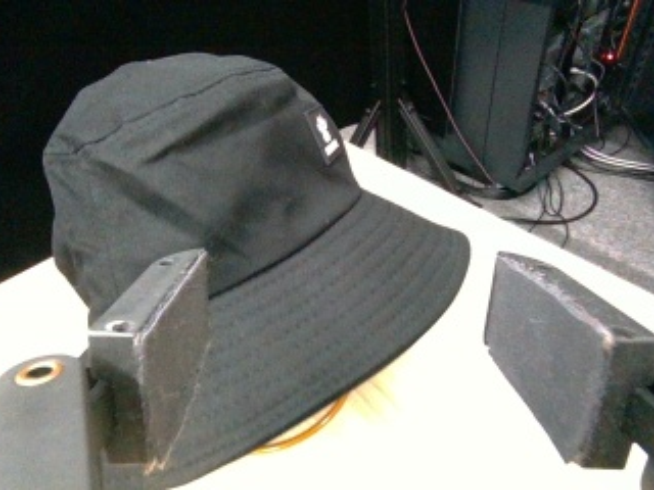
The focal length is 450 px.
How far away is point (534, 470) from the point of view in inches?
11.75

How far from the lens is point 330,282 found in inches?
7.73

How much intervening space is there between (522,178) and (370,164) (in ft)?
3.345

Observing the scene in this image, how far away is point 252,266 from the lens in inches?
7.62

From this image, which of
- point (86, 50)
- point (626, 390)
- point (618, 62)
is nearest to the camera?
point (626, 390)

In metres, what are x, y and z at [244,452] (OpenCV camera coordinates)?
(-0.031, 0.076, 0.161)

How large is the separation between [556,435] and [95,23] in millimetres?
1164

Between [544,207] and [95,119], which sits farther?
[544,207]

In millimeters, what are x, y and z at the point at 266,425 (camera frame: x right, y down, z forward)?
(-23, 67, 163)

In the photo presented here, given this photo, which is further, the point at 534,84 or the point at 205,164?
the point at 534,84

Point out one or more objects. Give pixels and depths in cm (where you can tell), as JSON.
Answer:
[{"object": "amber ring", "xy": [311, 433]}, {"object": "brim", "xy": [346, 276], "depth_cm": 19.9}, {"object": "small white label", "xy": [323, 133], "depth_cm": 24.1}]

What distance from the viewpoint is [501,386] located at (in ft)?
1.123

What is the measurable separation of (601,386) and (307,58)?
144.0 centimetres

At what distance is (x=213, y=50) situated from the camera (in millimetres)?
1167

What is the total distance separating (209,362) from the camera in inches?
7.08

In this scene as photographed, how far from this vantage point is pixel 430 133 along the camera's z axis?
1.553 metres

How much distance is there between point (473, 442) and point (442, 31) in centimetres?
126.4

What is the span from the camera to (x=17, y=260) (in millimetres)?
1091
